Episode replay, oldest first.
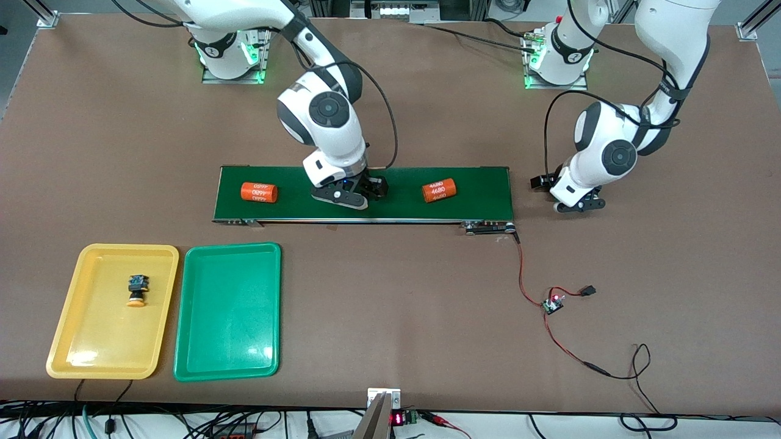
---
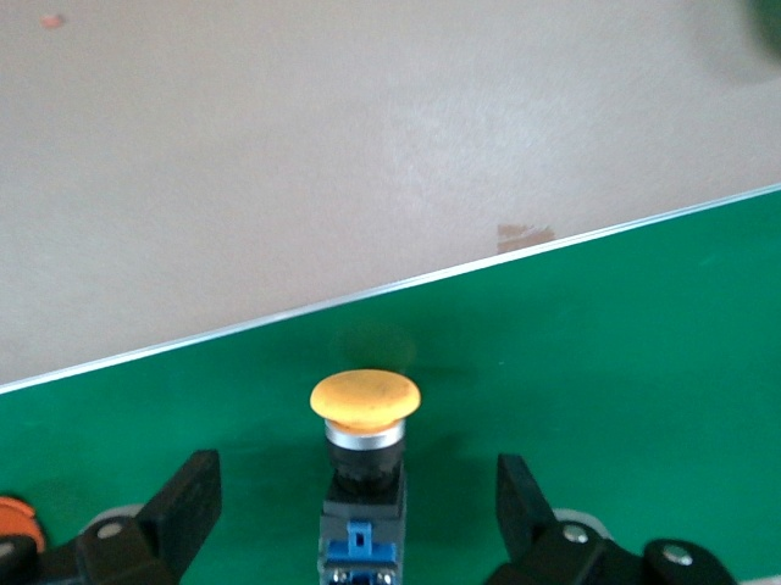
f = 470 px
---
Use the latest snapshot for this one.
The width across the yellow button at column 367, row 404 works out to 1.5 inches.
